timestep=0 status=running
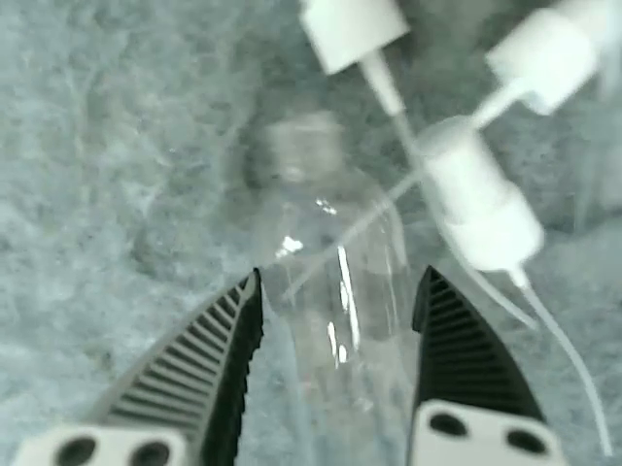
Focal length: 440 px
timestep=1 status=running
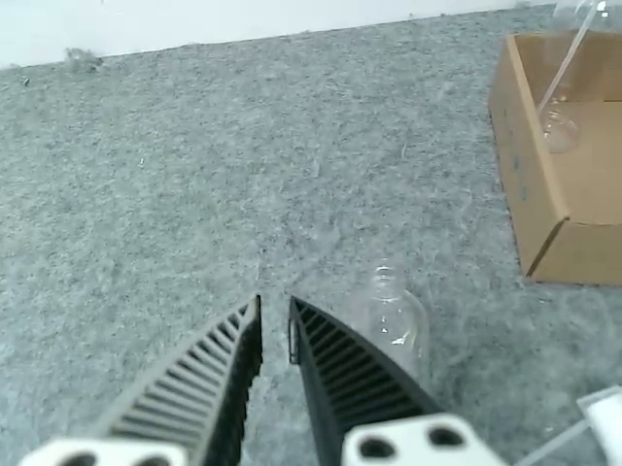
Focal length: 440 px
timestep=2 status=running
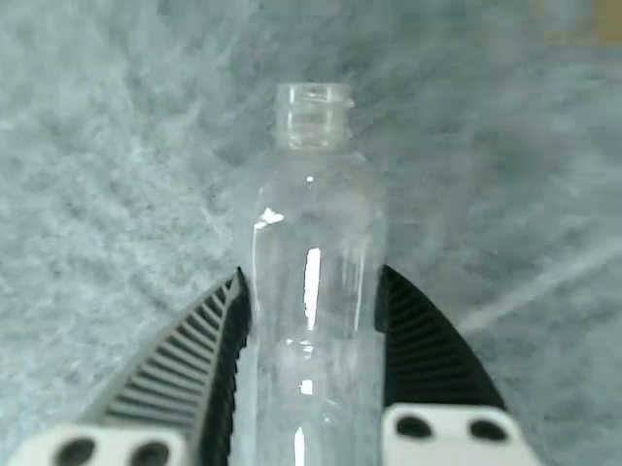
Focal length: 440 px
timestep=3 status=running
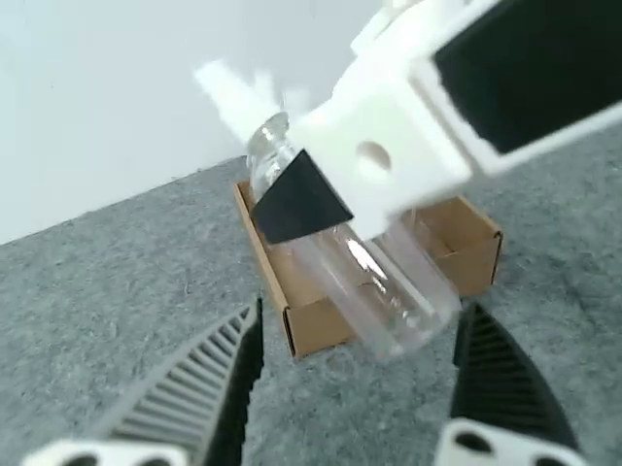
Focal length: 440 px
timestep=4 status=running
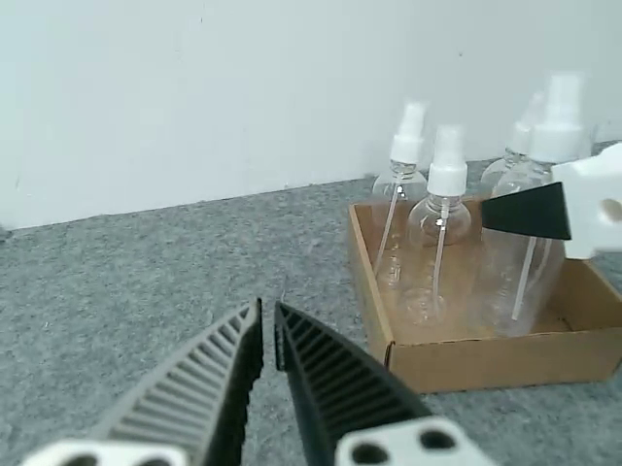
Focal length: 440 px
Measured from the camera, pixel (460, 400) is 0.266m away.
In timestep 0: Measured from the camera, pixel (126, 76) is 0.129m away.
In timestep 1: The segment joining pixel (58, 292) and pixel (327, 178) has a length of 0.210m.
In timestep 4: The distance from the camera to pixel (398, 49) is 0.487m.
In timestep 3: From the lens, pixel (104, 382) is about 0.276m away.
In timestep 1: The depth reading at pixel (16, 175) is 0.386m.
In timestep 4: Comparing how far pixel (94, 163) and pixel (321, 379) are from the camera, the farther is pixel (94, 163).
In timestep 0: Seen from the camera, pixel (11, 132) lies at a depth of 0.134m.
